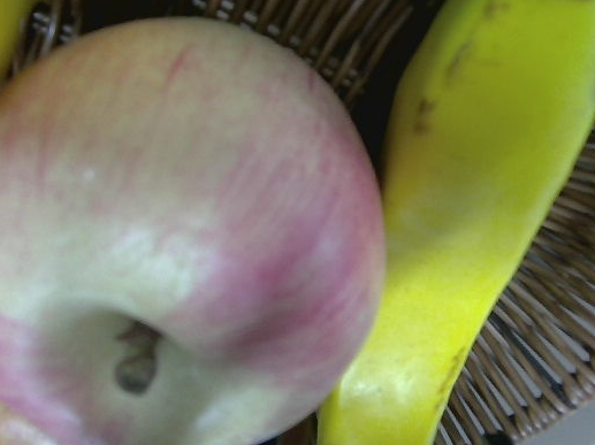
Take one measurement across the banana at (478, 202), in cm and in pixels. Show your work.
Physical span ≈ 3.6 cm
Edge pixels: (384, 159), (537, 230)
Span in pixels = sqrt((537 - 384)^2 + (230 - 159)^2) = 169 px
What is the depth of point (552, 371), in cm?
16.3
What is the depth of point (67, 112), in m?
0.079
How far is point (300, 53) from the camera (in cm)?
13.3
